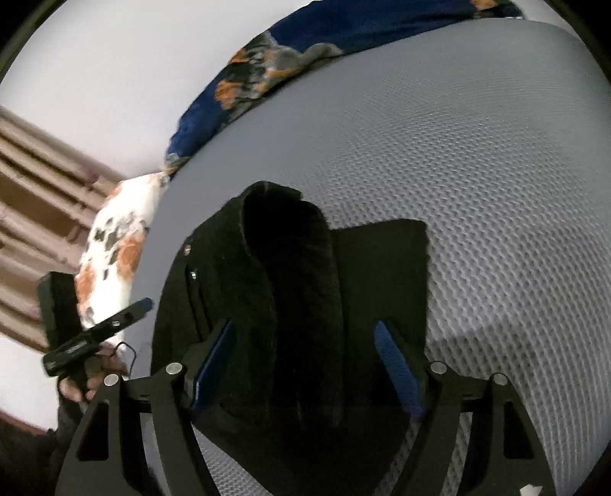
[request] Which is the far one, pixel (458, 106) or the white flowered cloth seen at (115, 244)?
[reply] Comparing how far pixel (458, 106) and the white flowered cloth seen at (115, 244) are from the camera, the farther is the white flowered cloth seen at (115, 244).
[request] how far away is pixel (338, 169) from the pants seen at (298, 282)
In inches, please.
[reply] The estimated distance from pixel (338, 169) to the pants seen at (298, 282) is 4.4 inches.
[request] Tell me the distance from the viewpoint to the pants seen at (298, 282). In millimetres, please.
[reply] The distance between the lens and the pants seen at (298, 282) is 142 millimetres.
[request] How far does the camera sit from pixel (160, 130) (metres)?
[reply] Pixel (160, 130) has a depth from the camera of 0.610 metres.
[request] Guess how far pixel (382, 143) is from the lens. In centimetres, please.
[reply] Pixel (382, 143) is at a depth of 17.6 centimetres.
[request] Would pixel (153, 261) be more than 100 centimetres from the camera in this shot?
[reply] no
